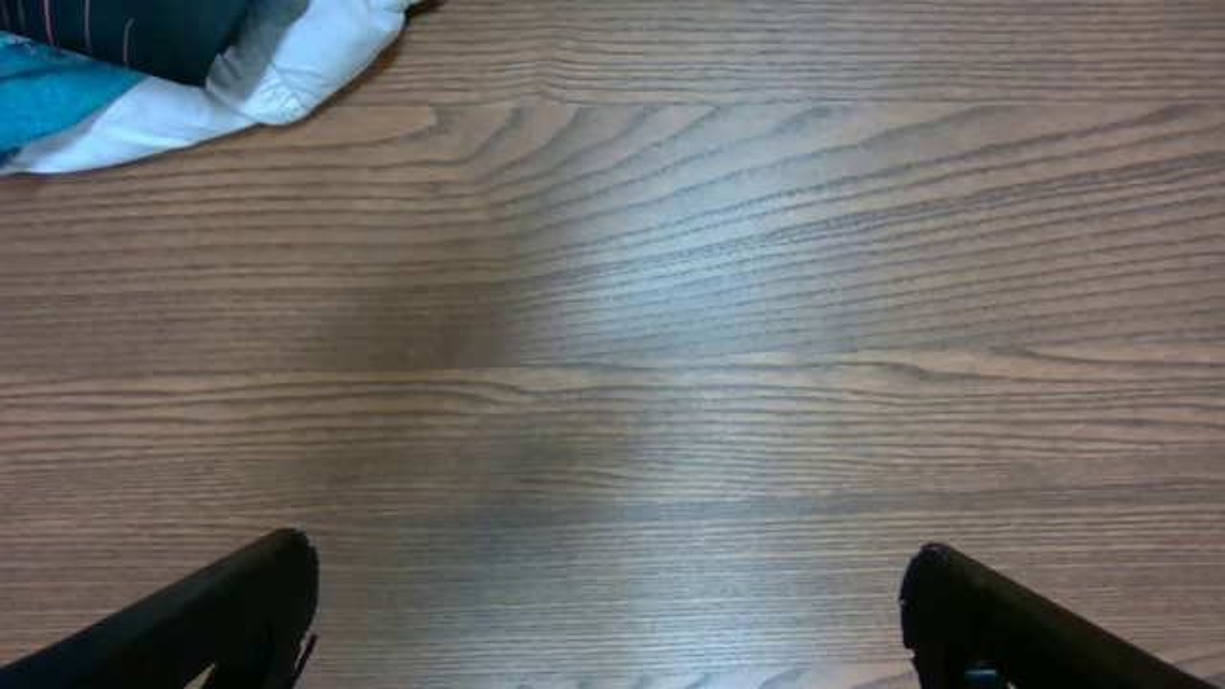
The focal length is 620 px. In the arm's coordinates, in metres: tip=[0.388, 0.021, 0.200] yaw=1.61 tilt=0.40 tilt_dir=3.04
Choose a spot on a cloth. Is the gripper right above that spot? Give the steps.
Cloth: at (309, 41)
Where the gripper would land: (587, 388)
Offset right in the image ~ -0.112 m
Offset up in the image ~ 0.145 m
Image right, in the arm's axes = (cos(yaw), sin(yaw)) = (cos(1.61), sin(1.61)) = (-0.039, 0.999)
Image up, in the arm's axes = (-sin(yaw), cos(yaw)) = (-0.999, -0.039)
Move = offset right * image right + offset up * image up = -0.112 * (-0.039, 0.999) + 0.145 * (-0.999, -0.039) = (-0.140, -0.118) m
Target = tip + move = (0.388, 0.021) + (-0.140, -0.118) = (0.248, -0.097) m
Distance to move = sqrt((-0.140)**2 + (-0.118)**2) = 0.183 m
Lined up (within 0.02 m)? 0.183 >= 0.02, so no
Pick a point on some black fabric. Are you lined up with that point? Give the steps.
Black fabric: at (163, 37)
Where the gripper would land: (587, 388)
Offset right in the image ~ -0.147 m
Offset up in the image ~ 0.131 m
Image right, in the arm's axes = (cos(yaw), sin(yaw)) = (cos(1.61), sin(1.61)) = (-0.039, 0.999)
Image up, in the arm's axes = (-sin(yaw), cos(yaw)) = (-0.999, -0.039)
Move = offset right * image right + offset up * image up = -0.147 * (-0.039, 0.999) + 0.131 * (-0.999, -0.039) = (-0.125, -0.152) m
Target = tip + move = (0.388, 0.021) + (-0.125, -0.152) = (0.263, -0.131) m
Distance to move = sqrt((-0.125)**2 + (-0.152)**2) = 0.197 m
Lined up (within 0.02 m)? 0.197 >= 0.02, so no
